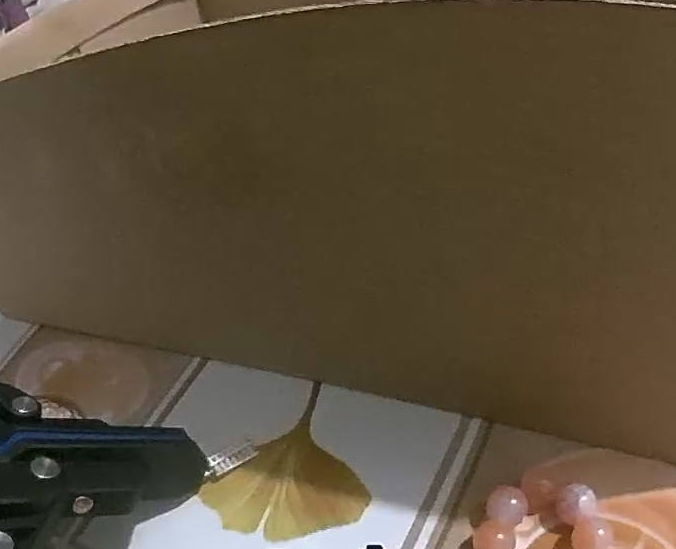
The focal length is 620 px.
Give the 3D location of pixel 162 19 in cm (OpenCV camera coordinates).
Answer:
(-9.9, -15.4, 33.0)

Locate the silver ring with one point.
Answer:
[235,456]

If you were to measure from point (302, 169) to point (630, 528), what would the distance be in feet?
0.362

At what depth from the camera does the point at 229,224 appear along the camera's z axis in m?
0.148

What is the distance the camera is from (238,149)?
5.05 inches

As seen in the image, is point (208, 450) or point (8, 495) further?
point (208, 450)

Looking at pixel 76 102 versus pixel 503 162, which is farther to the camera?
pixel 76 102

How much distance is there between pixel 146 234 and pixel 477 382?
0.097 metres

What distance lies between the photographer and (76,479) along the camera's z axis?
0.126 m

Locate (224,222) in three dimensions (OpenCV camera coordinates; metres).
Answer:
(-0.027, -0.013, 0.148)

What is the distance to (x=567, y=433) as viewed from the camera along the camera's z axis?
0.147 metres

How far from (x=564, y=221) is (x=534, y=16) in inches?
1.54

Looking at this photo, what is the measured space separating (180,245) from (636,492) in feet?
0.439

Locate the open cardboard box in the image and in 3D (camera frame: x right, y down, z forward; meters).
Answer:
[397, 214], at (0.012, -0.012, 0.124)

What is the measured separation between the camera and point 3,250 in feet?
0.703

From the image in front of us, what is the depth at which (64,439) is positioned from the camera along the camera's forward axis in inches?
5.26

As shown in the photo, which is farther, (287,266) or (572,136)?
(287,266)

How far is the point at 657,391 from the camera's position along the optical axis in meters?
0.122

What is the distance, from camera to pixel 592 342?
12.3 cm
